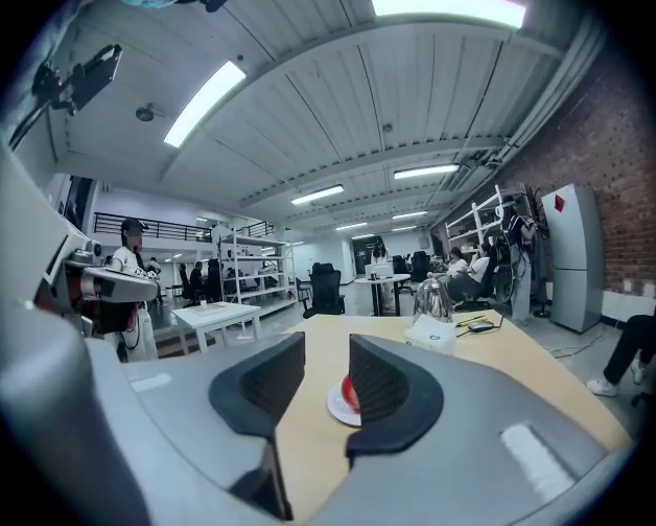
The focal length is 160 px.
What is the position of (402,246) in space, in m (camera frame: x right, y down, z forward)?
(2.539, -0.558, 5.027)

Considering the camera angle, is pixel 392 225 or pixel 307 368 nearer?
pixel 307 368

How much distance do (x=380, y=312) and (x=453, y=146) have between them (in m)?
3.02

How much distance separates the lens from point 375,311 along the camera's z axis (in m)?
2.55

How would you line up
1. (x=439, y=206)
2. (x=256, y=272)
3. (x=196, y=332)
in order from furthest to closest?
(x=439, y=206)
(x=256, y=272)
(x=196, y=332)

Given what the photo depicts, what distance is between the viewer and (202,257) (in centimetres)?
683.2

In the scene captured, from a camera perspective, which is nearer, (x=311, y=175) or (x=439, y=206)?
(x=311, y=175)

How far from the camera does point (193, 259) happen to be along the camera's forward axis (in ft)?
20.96

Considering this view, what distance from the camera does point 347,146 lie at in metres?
2.08

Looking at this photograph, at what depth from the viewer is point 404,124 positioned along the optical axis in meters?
1.60

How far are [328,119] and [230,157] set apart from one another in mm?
1572

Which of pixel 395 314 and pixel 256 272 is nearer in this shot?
pixel 395 314

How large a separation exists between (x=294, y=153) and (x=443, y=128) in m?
2.33

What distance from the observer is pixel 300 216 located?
15.623 ft

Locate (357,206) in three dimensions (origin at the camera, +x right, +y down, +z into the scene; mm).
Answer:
(832, -1575, 4189)

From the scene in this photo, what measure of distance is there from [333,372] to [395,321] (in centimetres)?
43.7

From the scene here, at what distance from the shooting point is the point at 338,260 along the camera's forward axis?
4.93 metres

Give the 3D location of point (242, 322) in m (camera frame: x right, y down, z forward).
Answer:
(-1.626, 1.150, 2.714)

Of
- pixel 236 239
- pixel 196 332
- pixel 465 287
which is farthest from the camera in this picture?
pixel 236 239

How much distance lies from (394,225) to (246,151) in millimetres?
4504

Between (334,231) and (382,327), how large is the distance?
4.53 m

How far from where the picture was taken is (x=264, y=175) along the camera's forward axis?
256.7 cm

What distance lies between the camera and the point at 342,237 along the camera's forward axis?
497.8 cm
